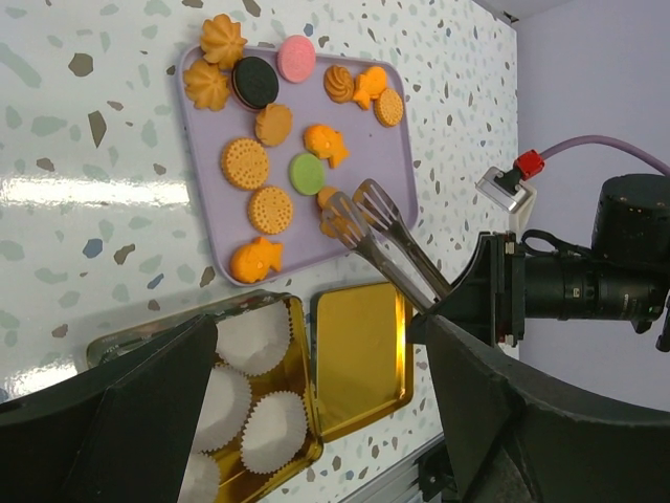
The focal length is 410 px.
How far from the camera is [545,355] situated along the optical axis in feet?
2.772

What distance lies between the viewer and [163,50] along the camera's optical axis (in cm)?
33.7

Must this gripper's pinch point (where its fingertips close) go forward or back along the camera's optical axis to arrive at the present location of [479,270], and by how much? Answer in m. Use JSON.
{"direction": "forward", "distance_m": 0.194}

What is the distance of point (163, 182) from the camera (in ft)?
1.118

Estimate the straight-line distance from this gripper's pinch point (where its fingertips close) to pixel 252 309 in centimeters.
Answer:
20.8

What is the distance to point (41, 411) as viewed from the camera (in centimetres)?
6.7

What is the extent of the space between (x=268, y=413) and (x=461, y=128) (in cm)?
52.6

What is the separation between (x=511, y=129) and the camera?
795 millimetres

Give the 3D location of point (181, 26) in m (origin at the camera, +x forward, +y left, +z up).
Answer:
(0.346, 0.137, 0.196)

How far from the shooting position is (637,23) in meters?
0.693

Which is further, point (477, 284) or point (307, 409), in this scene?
point (307, 409)

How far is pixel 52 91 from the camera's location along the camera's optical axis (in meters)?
0.286

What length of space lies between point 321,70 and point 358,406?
40.0 centimetres

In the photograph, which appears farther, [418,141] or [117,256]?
[418,141]

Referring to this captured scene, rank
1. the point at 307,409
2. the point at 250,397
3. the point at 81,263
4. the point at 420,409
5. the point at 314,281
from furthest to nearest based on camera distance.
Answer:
the point at 420,409
the point at 314,281
the point at 307,409
the point at 250,397
the point at 81,263

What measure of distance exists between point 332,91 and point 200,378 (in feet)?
1.296

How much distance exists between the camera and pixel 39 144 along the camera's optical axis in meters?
0.281

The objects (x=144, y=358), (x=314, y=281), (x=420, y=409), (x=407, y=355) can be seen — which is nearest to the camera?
(x=144, y=358)

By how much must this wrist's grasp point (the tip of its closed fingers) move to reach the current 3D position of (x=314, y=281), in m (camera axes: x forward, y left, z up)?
(0.310, 0.022, -0.005)

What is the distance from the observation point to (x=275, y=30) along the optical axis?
41.3 cm

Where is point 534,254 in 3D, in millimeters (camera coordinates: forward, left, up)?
(361, -171, 1)

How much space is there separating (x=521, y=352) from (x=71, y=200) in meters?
0.866

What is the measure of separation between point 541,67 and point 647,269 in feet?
2.129

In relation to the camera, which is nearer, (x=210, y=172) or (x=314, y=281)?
(x=210, y=172)

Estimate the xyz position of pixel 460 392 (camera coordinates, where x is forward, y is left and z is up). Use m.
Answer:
(0.109, -0.032, -0.037)

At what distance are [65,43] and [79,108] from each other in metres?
0.045

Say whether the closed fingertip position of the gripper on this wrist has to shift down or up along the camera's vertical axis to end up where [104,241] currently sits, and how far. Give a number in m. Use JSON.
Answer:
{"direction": "up", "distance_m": 0.035}
